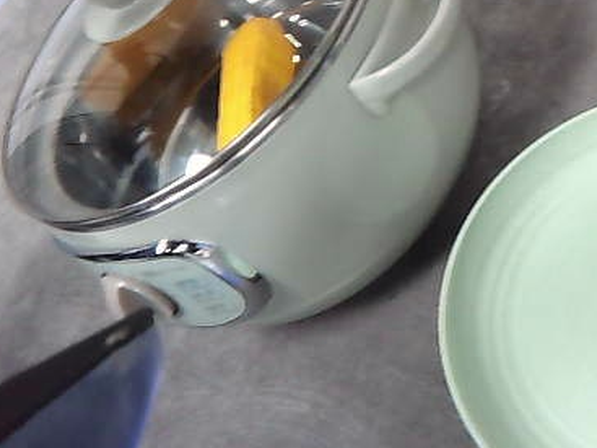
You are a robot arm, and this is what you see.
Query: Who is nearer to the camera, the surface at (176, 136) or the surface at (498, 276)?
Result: the surface at (498, 276)
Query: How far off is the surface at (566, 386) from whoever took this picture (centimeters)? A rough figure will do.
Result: 31 centimeters
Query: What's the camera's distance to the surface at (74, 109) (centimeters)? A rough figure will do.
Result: 45 centimeters
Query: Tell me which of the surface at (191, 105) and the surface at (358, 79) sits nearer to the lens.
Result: the surface at (358, 79)
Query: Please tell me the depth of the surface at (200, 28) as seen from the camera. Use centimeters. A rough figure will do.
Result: 48 centimeters
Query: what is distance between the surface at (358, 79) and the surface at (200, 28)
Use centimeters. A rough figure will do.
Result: 20 centimeters
